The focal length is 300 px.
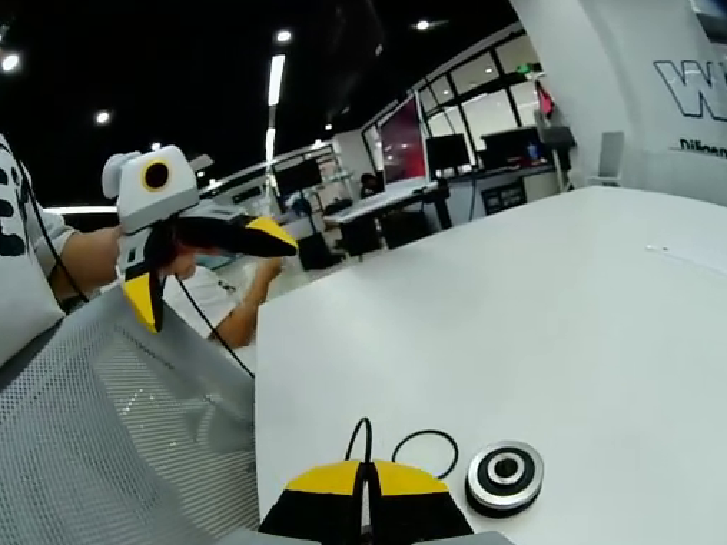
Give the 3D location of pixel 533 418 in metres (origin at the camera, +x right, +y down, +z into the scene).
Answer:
(0.115, 0.094, 0.162)

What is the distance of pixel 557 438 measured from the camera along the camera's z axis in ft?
0.453

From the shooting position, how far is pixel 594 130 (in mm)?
1605

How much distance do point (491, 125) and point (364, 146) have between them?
2.391 meters

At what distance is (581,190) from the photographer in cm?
81.2

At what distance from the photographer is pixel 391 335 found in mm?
330

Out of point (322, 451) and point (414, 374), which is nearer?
point (322, 451)

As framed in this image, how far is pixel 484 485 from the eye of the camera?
114 millimetres

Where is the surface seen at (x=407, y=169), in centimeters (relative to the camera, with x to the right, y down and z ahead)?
(11.8, -28.7, 79.6)

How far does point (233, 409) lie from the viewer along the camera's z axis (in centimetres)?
26.9

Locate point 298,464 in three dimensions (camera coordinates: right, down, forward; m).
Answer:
(-0.049, 0.139, 0.186)

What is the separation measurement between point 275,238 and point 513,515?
9.17 inches

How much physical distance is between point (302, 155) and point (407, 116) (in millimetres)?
4702

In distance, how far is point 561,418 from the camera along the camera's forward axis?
15.0cm

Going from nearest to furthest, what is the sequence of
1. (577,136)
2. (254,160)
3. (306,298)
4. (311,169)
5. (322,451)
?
1. (322,451)
2. (306,298)
3. (577,136)
4. (311,169)
5. (254,160)

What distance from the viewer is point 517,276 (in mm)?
371

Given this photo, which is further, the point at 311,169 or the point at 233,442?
the point at 311,169

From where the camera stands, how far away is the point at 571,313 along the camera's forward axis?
25.3cm

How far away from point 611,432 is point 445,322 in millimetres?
213

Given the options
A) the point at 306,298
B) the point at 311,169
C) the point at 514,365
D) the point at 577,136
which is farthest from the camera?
the point at 311,169

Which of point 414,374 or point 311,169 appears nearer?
point 414,374

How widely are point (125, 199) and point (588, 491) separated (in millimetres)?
388

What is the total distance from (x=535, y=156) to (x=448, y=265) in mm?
2367
